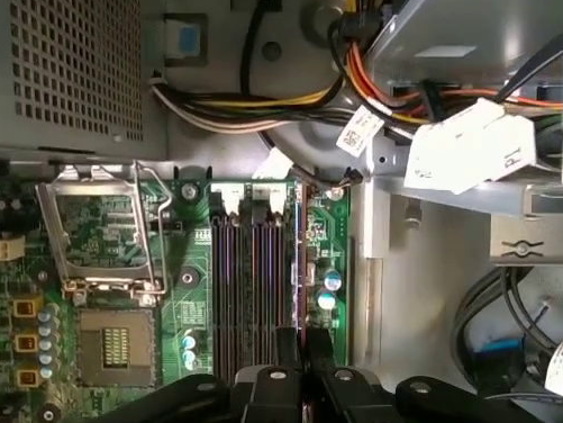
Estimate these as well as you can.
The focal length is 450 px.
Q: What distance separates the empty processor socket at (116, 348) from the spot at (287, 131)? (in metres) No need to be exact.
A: 0.14
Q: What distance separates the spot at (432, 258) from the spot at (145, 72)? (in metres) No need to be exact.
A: 0.17
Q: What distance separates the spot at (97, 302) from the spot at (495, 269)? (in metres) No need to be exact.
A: 0.21
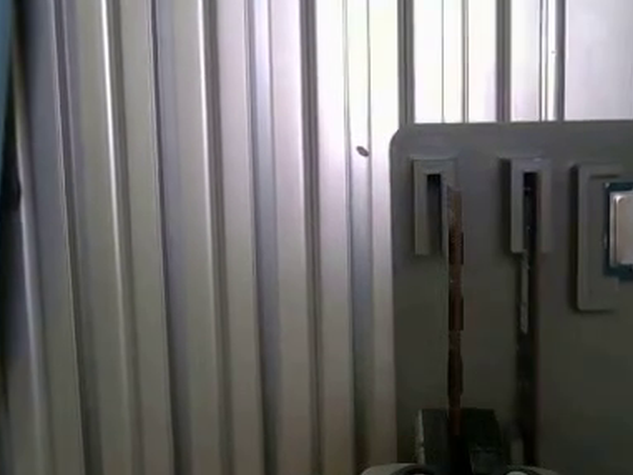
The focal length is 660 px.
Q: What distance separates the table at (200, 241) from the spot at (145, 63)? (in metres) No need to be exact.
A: 0.08
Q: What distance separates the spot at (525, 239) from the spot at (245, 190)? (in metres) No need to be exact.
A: 0.12
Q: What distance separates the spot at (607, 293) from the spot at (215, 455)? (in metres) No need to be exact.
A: 0.18
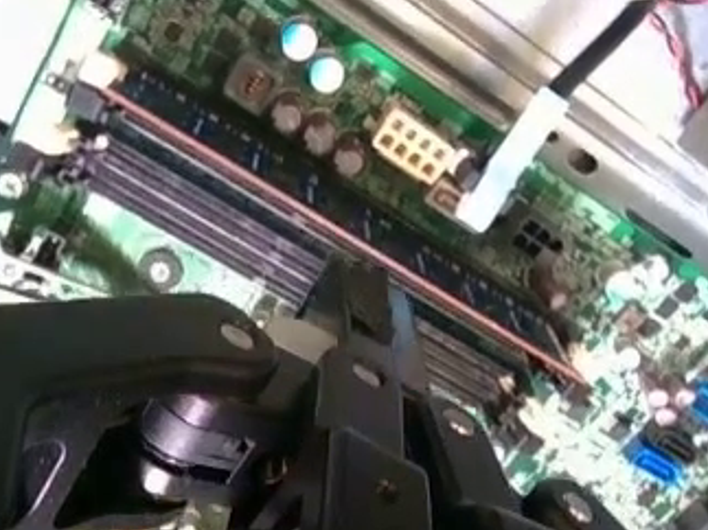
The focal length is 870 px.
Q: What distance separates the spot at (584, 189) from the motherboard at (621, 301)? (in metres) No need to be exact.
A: 0.04
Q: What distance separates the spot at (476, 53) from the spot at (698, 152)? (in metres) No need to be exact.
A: 0.06
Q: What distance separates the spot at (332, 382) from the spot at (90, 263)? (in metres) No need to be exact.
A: 0.14
